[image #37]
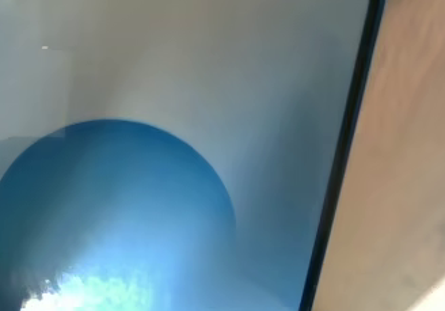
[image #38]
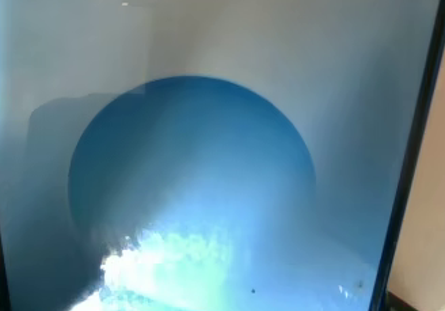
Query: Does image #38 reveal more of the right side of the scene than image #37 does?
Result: no
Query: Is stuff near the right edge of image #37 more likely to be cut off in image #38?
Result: yes
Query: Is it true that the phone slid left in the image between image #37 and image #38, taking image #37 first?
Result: no
